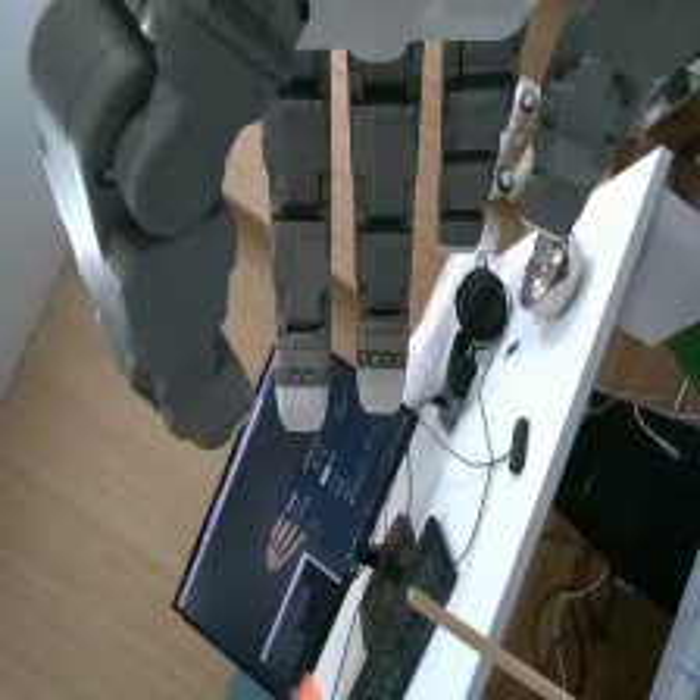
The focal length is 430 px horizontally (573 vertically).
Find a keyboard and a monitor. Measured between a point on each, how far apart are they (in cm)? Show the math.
Keyboard: at (389, 667), depth ≈ 71.1 cm
Monitor: at (289, 520), depth ≈ 89.7 cm
Difference in the image plane ≈ 23.4 cm
Depth difference = 89.7 − 71.1 = 18.6 cm
Distance = √(difference in the image plane² + depth difference²) = √(23.4² + 18.6²) = 29.9 cm
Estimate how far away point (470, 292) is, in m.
0.86
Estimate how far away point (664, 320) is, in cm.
60.8
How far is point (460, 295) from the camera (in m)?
0.89
